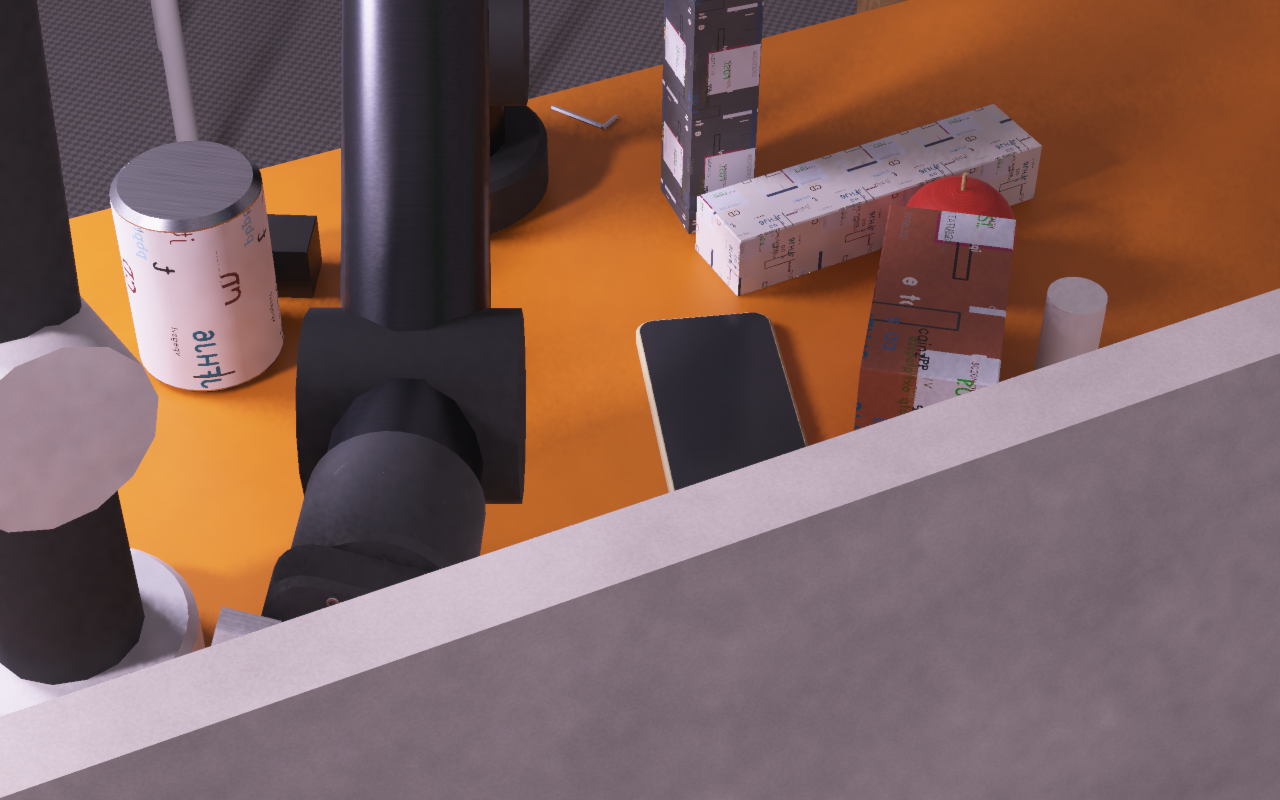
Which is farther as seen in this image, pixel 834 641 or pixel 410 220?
pixel 410 220

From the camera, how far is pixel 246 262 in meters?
1.05

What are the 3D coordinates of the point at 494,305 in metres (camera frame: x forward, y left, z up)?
(1.151, 0.078, 0.051)

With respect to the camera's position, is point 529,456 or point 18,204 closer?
point 18,204

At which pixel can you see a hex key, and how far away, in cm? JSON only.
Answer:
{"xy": [584, 118], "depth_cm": 127.9}

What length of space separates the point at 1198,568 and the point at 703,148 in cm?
64.1

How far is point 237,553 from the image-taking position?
3.316ft

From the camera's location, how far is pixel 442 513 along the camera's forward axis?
826mm

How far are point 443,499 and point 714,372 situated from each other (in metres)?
0.29

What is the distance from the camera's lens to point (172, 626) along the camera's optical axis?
0.93 metres

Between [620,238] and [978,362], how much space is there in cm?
27.0

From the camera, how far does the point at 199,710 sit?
0.43 m

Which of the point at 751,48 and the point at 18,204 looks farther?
the point at 751,48

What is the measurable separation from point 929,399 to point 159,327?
38.3cm

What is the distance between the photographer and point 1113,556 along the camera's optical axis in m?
0.54

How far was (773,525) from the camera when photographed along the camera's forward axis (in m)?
0.47

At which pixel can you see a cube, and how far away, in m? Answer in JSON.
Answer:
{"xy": [295, 254], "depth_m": 1.134}

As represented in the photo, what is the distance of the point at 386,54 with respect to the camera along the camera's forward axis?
932 millimetres

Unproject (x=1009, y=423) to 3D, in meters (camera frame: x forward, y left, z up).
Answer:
(0.494, -0.085, -0.005)
